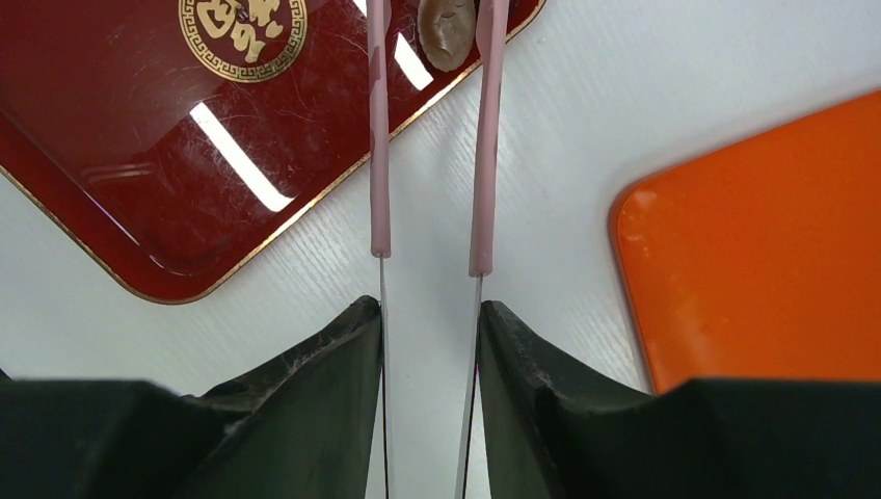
Facing the same way as the lens, would the gold emblem located at column 246, row 35 be off to your right or left? Answer: left
If the robot shifts sideways to the camera's left, does it go away from or toward the gold emblem located at column 246, row 35? Answer: toward
